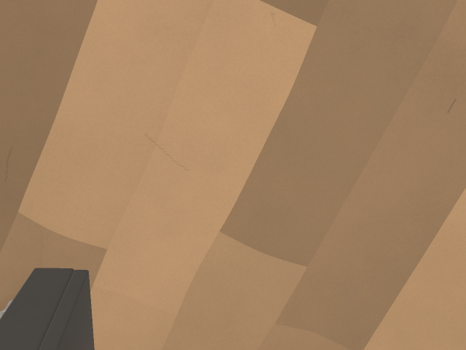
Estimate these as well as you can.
**Question:** how far do my fingers have to go to hit pixel (390, 347), each way
**Answer:** right: 5.6cm / down: 8.2cm / forward: 10.6cm

**Question:** How far away from the fingertips is pixel (188, 214)?
**Answer:** approx. 11.2cm

**Question:** From the fingertips, how far forward (along the gripper axis) is pixel (429, 204)?
**Answer:** approx. 10.8cm

**Question:** Is pixel (429, 204) further left than the gripper is? (Y/N)
**Answer:** N

